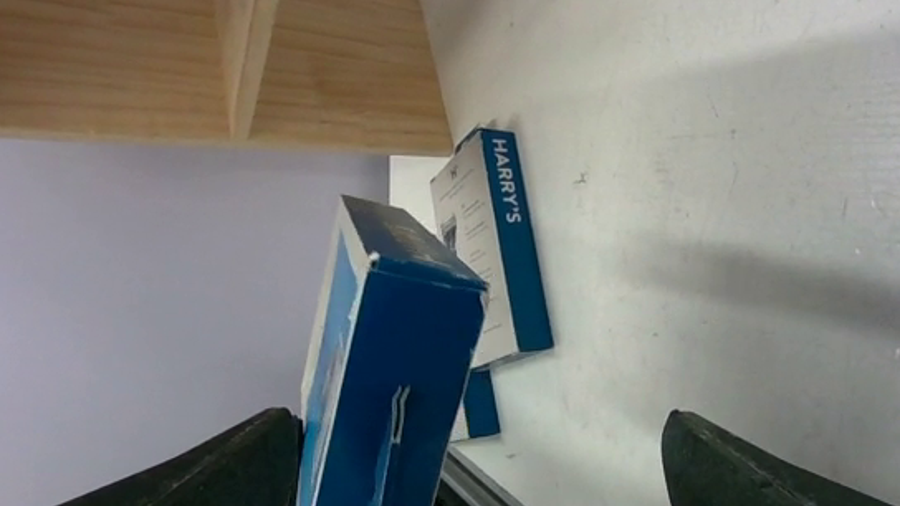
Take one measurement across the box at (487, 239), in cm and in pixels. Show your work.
True size ≈ 19.1 cm
Edge pixels: (467, 137), (511, 356)
Size in pixels = √((511 - 467)² + (356 - 137)²) = 223 px
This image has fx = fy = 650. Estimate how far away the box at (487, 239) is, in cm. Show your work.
Distance from the camera = focal length × true size / size in pixels = 650 × 19.1 / 223 = 55.7 cm
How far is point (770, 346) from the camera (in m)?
0.344
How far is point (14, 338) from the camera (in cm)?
69.3
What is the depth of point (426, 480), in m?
0.185
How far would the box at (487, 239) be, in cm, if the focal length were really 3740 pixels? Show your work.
Distance from the camera = focal length × true size / size in pixels = 3740 × 19.1 / 223 = 320.3 cm
